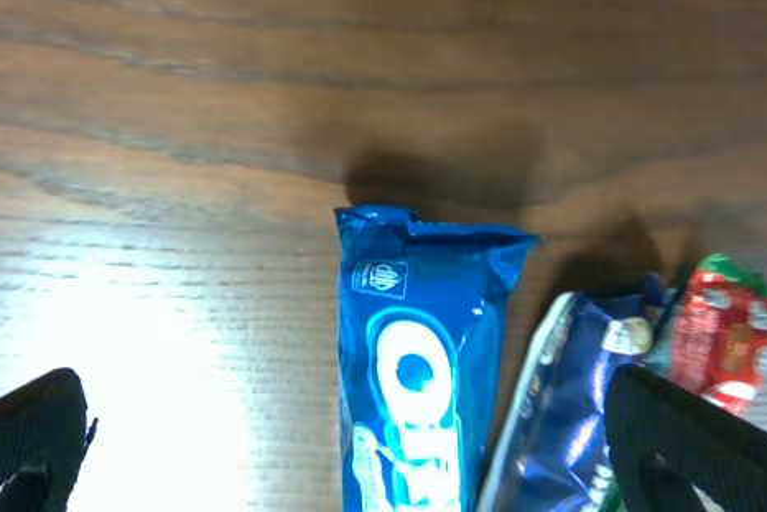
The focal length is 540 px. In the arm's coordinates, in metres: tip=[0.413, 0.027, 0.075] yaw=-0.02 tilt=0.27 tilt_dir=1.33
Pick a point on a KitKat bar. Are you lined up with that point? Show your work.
KitKat bar: at (734, 323)
Where the gripper would land: (323, 275)
Gap right in the picture ≈ 0.123 m
Gap up in the picture ≈ -0.009 m
Picture right, in the arm's axes = (cos(yaw), sin(yaw)) = (cos(-0.02), sin(-0.02)) = (1.000, -0.020)
Picture up, in the arm's axes = (-sin(yaw), cos(yaw)) = (0.020, 1.000)
Move = gap right × picture right + gap up × picture up = 0.123 × (1.000, -0.020) + (-0.009) × (0.020, 1.000) = (0.123, -0.011) m
Target = tip + move = (0.413, 0.027) + (0.123, -0.011) = (0.536, 0.016) m
Length of the move = √(0.123² + (-0.011)²) = 0.123 m
Lined up (within 0.02 m)? 0.123 ≥ 0.02, so no
